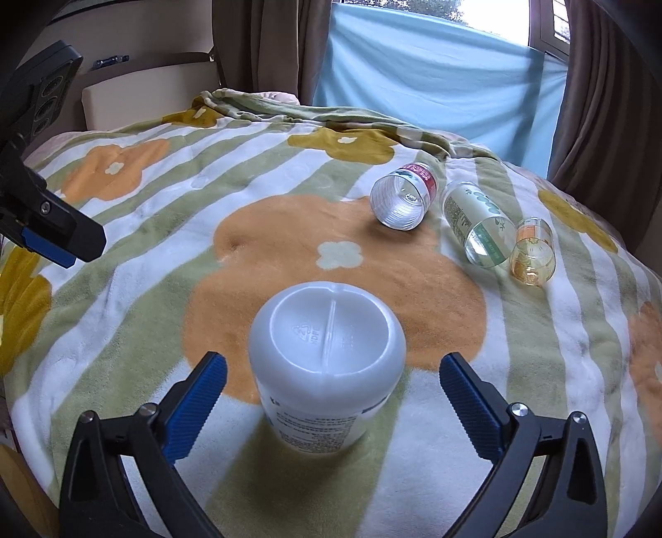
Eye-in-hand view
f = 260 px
* **range to the red label seen at (x=422, y=175) (inches):** 11
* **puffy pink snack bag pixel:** not in this picture
* **flowered blanket position in the image:** (x=166, y=257)
* **point (x=425, y=110) distance to camera (inches):** 33
* **point (x=392, y=269) z distance from camera (inches):** 9
* **green label position in the image:** (x=479, y=229)
